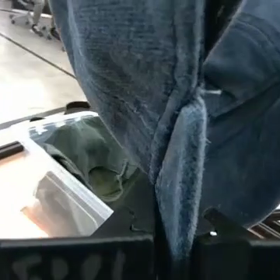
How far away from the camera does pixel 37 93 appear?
113.48 inches

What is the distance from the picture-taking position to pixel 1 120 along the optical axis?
222.8cm

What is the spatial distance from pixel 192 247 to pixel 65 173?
0.298 metres

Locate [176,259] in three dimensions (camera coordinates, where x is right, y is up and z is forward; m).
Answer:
(0.009, -0.031, 0.066)

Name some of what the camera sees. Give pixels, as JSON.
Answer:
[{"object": "denim hat", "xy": [213, 101]}]

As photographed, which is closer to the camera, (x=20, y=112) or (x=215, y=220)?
(x=215, y=220)

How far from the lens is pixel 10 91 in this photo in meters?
2.705

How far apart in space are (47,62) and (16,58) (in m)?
0.418

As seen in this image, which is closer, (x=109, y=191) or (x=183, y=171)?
(x=183, y=171)

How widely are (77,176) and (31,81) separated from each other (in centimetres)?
307.9

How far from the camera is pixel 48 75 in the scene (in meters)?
3.409

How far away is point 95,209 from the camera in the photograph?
1.024ft

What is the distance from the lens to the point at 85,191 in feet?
1.063

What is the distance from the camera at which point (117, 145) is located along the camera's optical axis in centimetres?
46.1

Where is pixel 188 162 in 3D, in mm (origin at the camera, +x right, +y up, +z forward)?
(13, -6, 69)

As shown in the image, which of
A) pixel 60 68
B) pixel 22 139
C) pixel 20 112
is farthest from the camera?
pixel 60 68

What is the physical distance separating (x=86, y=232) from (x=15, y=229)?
0.412 ft

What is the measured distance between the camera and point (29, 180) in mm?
506
